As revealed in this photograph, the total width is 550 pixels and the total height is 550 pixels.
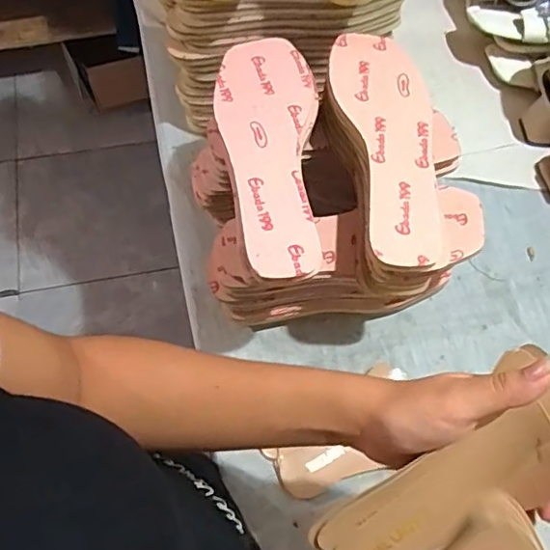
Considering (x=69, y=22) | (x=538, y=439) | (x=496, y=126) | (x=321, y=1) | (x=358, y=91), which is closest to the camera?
(x=538, y=439)

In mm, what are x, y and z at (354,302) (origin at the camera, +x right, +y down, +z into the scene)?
(80, 28, 581)

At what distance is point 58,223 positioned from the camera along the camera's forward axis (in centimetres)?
158.9

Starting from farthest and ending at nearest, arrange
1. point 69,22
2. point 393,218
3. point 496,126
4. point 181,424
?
point 69,22 → point 496,126 → point 393,218 → point 181,424

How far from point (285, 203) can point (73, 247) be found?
1.235 meters

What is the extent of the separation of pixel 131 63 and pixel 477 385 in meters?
1.494

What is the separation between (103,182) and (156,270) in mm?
334

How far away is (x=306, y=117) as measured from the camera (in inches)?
19.56

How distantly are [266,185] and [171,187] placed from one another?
0.256 metres

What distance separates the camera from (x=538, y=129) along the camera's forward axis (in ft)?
2.383

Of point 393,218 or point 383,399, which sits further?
point 393,218

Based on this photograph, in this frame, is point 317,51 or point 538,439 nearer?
point 538,439

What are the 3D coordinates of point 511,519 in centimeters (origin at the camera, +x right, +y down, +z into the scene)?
(8.8, 9.1, 21.3)

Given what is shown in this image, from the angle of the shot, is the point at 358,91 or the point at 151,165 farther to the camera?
the point at 151,165

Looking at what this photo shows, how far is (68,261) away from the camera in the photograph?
1.548 m

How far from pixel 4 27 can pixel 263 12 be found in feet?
4.216

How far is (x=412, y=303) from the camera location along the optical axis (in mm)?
623

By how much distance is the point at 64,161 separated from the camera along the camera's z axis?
1644 millimetres

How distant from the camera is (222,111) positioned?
486 mm

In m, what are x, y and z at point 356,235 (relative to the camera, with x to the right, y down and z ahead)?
(0.074, -0.035, 0.521)

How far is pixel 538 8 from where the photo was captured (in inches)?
28.38

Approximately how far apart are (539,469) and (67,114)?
1659mm

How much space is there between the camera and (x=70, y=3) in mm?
1511
